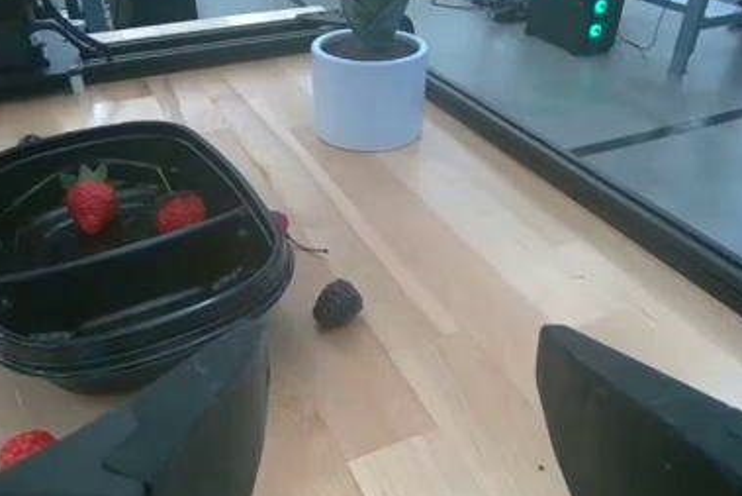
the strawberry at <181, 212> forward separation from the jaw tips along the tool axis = 11.5 in
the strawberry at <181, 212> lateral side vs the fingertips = left
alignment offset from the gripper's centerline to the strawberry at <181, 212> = left: 4.5 in and down: 2.3 in
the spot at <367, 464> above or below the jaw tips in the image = below
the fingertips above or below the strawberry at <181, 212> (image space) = below
